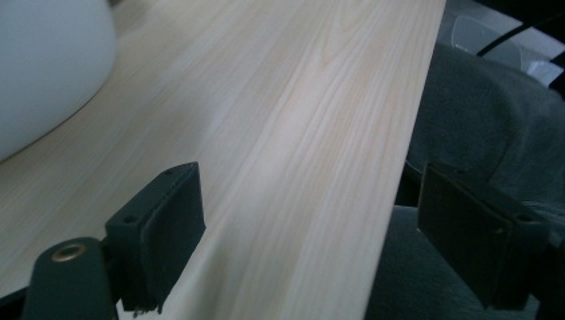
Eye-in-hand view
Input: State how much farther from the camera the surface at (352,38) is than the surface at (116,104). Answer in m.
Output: approximately 0.060 meters
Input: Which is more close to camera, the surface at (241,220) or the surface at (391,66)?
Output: the surface at (241,220)
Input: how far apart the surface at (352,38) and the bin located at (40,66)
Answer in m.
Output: approximately 0.187 meters
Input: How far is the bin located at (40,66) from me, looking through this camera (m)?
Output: approximately 0.117 meters
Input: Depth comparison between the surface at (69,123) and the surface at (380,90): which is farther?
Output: the surface at (380,90)
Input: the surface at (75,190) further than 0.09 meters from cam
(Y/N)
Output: Y
